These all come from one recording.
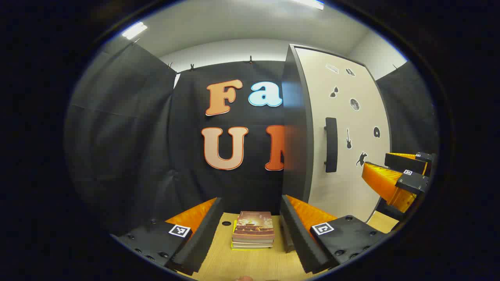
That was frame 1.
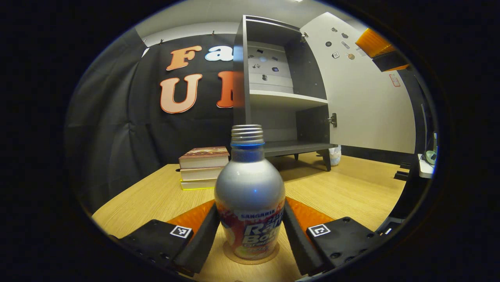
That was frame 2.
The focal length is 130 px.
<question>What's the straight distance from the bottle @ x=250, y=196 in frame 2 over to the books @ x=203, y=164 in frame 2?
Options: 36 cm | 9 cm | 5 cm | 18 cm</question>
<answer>36 cm</answer>
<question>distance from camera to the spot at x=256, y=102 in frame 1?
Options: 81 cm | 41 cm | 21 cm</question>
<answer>81 cm</answer>
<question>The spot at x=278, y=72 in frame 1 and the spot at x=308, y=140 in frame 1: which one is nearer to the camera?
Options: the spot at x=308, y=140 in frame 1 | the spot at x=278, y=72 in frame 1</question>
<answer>the spot at x=308, y=140 in frame 1</answer>
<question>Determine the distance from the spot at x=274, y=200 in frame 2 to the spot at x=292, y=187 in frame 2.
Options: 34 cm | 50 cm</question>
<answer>34 cm</answer>
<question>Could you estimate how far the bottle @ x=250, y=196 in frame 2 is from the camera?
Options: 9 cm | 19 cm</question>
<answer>9 cm</answer>
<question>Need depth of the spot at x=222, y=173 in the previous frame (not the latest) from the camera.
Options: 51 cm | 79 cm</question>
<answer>79 cm</answer>
